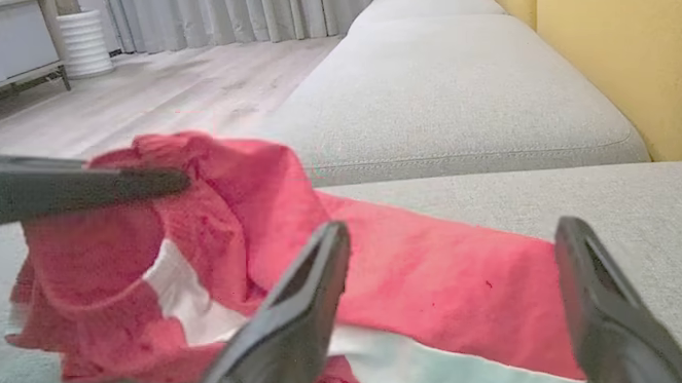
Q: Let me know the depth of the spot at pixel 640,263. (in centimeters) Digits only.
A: 28.8
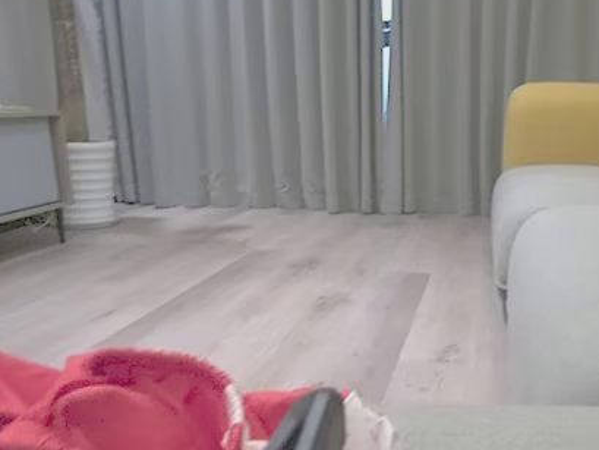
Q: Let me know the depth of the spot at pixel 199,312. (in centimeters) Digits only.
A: 210.5
